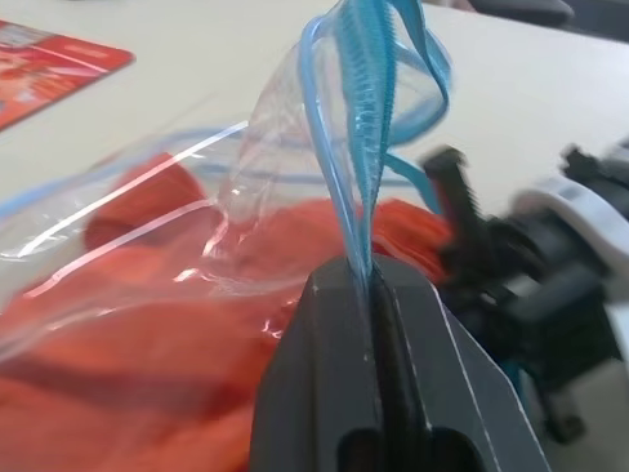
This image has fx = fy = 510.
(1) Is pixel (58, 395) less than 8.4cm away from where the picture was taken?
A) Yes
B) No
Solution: B
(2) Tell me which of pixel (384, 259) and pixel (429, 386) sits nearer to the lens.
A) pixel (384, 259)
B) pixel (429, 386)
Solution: B
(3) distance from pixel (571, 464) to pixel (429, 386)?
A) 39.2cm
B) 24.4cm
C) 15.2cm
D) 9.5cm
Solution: C
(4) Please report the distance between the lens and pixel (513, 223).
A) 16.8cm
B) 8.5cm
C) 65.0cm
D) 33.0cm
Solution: A
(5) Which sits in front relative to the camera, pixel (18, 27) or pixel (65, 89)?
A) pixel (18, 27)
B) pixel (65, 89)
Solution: B
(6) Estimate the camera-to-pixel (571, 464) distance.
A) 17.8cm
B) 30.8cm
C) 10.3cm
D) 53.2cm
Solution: A
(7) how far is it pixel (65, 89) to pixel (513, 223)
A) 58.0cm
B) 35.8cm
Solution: B
